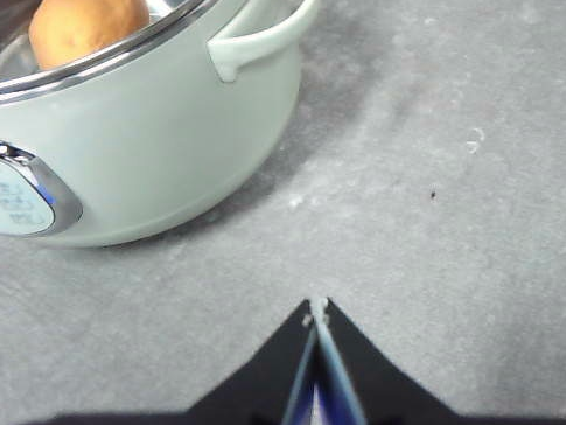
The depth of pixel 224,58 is 25cm.
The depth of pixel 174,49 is 24cm.
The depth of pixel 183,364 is 29cm.
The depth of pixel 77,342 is 31cm.
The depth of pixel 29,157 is 25cm.
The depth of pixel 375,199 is 33cm.
